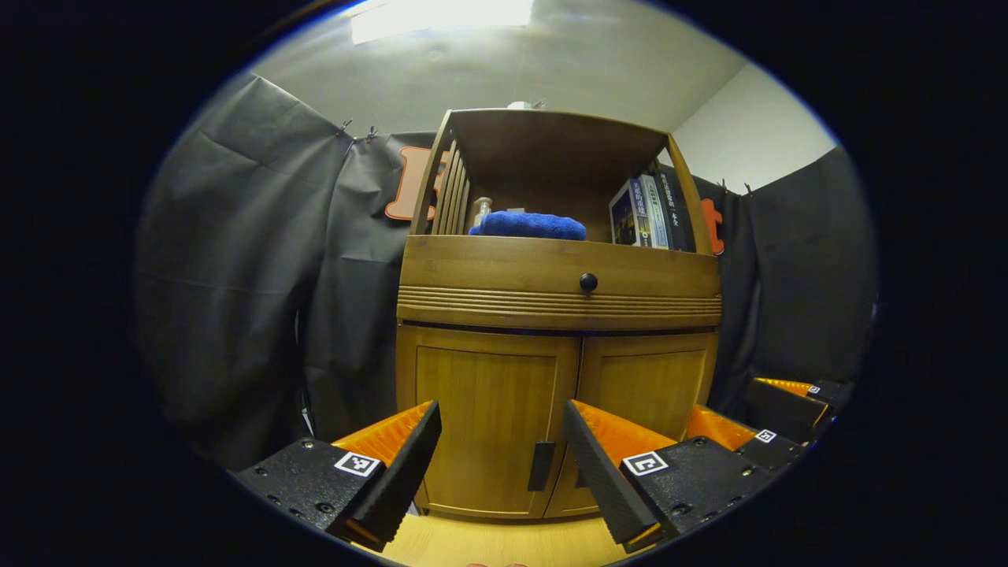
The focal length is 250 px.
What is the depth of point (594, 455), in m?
0.082
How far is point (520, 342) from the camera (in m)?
0.327
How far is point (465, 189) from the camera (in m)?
0.728
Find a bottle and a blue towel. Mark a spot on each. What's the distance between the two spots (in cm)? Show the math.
Bottle: at (484, 201), depth ≈ 61.4 cm
Blue towel: at (533, 225), depth ≈ 38.4 cm
Offset across the image ≈ 16.7 cm
Depth offset = 61.4 - 38.4 = 23.0 cm
Total distance = √(offset across the image² + depth offset²) = √(16.7² + 23.0²) = 28.4 cm
